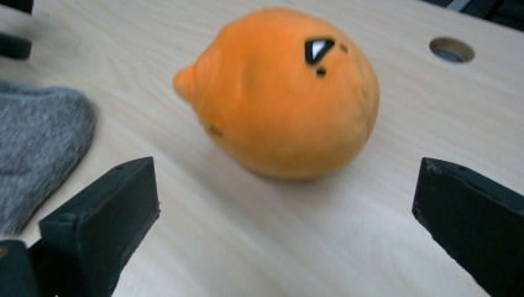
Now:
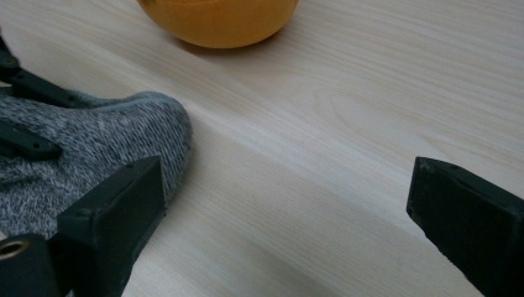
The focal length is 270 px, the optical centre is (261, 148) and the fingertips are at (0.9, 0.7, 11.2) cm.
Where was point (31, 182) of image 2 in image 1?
out of view
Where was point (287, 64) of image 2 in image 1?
[343, 197]
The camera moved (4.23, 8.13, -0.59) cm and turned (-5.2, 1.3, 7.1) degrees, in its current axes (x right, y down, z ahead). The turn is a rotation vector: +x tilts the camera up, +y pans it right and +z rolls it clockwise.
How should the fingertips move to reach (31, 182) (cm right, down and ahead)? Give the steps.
Same point in image 1: out of view, so can't triangulate
Estimated depth: about 15.0 cm
Right of the camera = (x - centre x) * depth / focal length = (31 - 261) * 15.0 / 270 = -12.8 cm
Down from the camera = (y - centre y) * depth / focal length = (182 - 148) * 15.0 / 270 = 1.9 cm
From the fingertips = (right, down, depth) - fingertips = (-12.8, 1.9, 15.0) - (0.9, 0.7, 11.2) = (-13.7, 1.2, 3.8) cm
If I closed now, would that point be between the fingertips? no
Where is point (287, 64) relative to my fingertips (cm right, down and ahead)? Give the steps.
Same point in image 1: (343, 197)
Lens distortion: small
With the camera's turn undone = (343, 197) rotated by (5.2, -1.3, -7.1) degrees = (339, 162)
Shift in y = 162 - 64 = 98 px
Pixels from centre = 162 - 148 = 14 px
Depth = (focal length * move down - pixels from centre * move ahead) / shift = (270 * 8.13 - 14 * (-0.59)) / 98 = (2195.1 - (-8.26)) / 98 = 2203.36 / 98 = 22.5 cm
Right of the camera = (x - centre x) * depth / focal length = (287 - 261) * 22.5 / 270 = 2.2 cm
Down from the camera = (y - centre y) * depth / focal length = (64 - 148) * 22.5 / 270 = -7.0 cm
From the fingertips = (right, down, depth) - fingertips = (2.2, -7.0, 22.5) - (0.9, 0.7, 11.2) = (1.3, -7.7, 11.3) cm
If I closed now, would that point be between the fingertips? no
